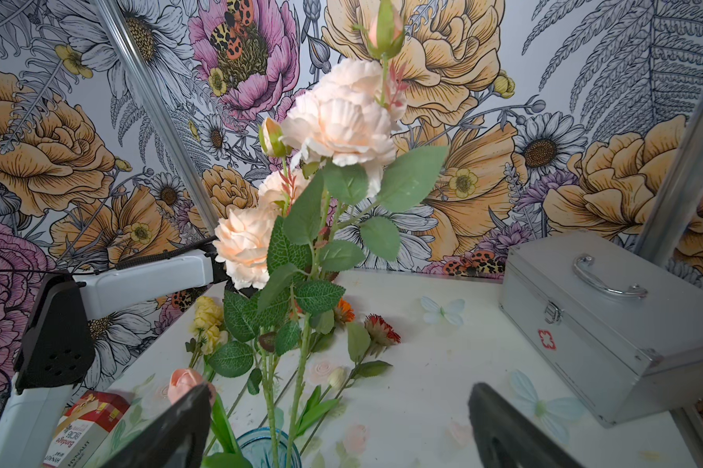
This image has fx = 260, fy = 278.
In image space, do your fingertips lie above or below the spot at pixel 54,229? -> Below.
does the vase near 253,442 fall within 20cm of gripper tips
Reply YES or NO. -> NO.
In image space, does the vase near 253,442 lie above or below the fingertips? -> Below.
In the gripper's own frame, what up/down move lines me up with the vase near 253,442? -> 215mm down.
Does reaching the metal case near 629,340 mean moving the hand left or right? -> Right.
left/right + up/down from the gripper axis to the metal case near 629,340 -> 371mm to the right; 165mm down.
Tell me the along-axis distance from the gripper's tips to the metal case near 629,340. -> 191mm.
